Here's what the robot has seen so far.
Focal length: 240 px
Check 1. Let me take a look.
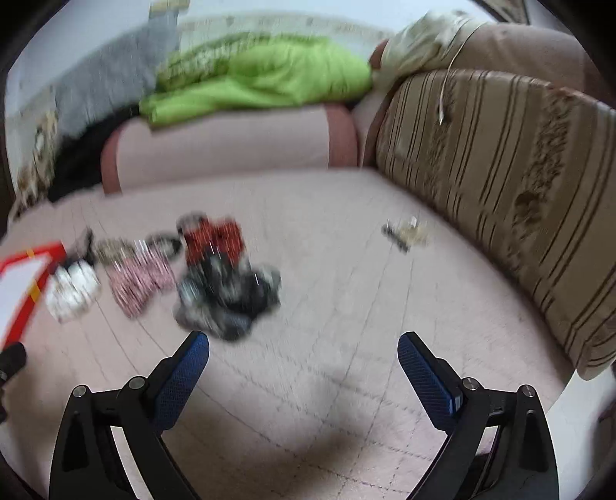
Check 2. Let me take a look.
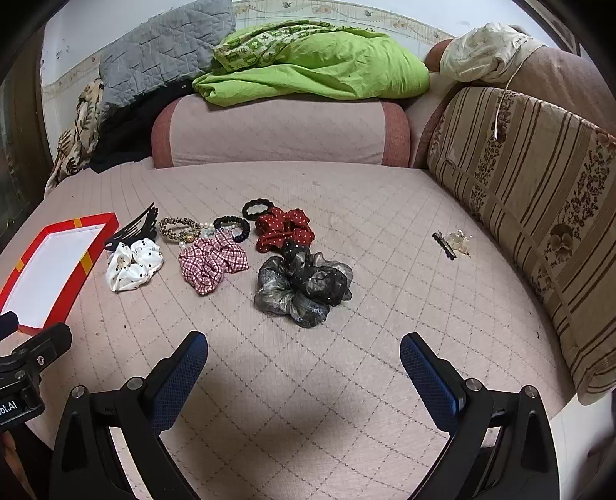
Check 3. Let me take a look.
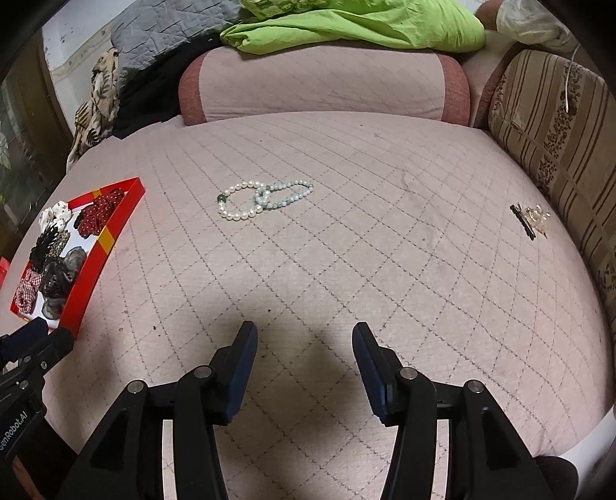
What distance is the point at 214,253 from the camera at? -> 22.8 centimetres
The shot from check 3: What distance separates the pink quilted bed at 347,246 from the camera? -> 22.3 centimetres
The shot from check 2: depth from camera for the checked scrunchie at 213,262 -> 25.4 centimetres
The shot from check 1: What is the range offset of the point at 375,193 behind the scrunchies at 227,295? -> 31.4 centimetres
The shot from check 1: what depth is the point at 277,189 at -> 47.9 centimetres
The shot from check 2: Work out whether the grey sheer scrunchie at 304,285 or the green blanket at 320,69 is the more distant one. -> the green blanket
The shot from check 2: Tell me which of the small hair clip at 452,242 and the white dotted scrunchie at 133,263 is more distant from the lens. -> the small hair clip
